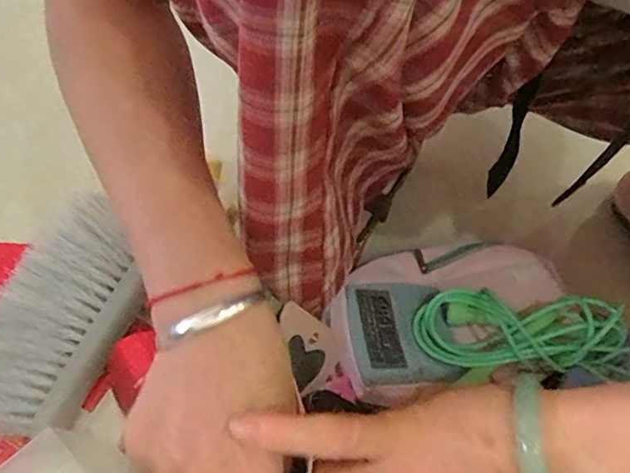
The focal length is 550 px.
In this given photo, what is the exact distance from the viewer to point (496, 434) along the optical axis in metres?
0.269

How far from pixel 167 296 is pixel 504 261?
1.044ft

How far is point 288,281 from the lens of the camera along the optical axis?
0.345 meters

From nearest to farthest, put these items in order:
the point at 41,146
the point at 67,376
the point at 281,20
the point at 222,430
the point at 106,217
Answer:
the point at 281,20
the point at 222,430
the point at 67,376
the point at 106,217
the point at 41,146

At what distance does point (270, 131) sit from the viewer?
22.5cm

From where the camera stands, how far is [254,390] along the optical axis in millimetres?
257

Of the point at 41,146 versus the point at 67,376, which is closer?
the point at 67,376

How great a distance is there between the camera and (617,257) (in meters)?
0.565

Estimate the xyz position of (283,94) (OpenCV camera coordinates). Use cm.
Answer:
(-1.2, -5.3, 20.5)

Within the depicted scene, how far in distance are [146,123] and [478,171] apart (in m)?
0.392

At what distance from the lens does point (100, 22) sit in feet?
0.953

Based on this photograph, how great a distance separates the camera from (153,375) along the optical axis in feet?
0.869

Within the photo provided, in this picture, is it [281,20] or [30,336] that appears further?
[30,336]

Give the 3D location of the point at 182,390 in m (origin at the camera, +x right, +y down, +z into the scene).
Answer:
(-0.062, 0.071, 0.255)

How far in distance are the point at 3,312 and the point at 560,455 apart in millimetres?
385

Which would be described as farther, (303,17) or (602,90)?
(602,90)

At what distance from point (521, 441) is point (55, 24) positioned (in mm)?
330

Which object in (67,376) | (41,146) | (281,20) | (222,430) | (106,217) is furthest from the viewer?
(41,146)

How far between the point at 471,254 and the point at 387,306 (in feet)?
0.323

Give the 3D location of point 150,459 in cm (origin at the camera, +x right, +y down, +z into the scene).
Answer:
(-7.7, 10.4, 25.6)

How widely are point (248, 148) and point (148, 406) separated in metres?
0.132

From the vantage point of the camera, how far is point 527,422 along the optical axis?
270 millimetres

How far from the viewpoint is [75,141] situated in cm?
57.5
